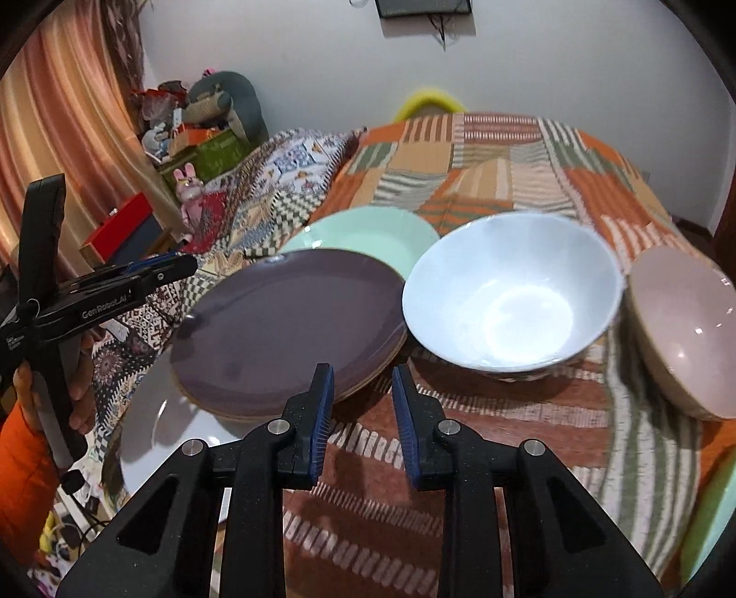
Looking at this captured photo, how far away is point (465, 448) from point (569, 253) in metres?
0.173

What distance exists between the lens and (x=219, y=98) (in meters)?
1.060

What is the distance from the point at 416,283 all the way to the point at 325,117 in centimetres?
146.2

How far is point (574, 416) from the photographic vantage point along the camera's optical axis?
0.121 meters

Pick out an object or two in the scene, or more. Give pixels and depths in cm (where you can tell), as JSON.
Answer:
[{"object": "white plate", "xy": [152, 414], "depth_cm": 21.1}, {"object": "striped bedspread", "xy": [506, 151], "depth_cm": 44.0}, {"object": "purple plate", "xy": [285, 330]}, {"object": "mint dish", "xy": [713, 506]}, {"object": "curtain", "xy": [60, 128]}]

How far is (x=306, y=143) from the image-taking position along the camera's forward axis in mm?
616

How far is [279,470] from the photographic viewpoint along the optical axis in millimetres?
64

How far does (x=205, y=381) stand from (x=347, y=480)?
0.113m

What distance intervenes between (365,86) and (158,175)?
3.958 ft

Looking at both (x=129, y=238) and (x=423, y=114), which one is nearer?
(x=129, y=238)

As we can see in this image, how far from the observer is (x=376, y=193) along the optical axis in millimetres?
470

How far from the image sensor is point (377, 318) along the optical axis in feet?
0.659

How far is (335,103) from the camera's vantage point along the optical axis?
1.187 m

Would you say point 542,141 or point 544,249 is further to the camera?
point 542,141

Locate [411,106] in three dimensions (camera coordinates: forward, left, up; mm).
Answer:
(1103, -241, 956)

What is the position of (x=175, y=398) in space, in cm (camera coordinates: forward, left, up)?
(22.0, 17.8, -8.9)

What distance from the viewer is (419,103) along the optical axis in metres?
1.081

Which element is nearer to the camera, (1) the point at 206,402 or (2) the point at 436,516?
(2) the point at 436,516
